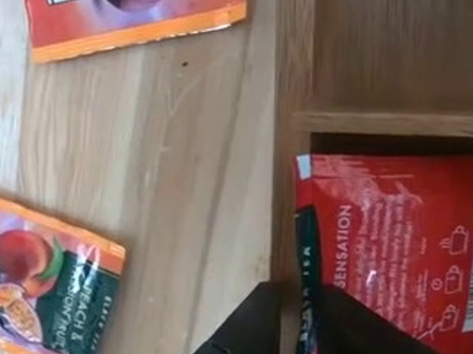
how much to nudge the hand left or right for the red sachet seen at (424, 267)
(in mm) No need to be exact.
Right by 32mm
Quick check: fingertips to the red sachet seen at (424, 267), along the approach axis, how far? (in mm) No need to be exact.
About 7mm
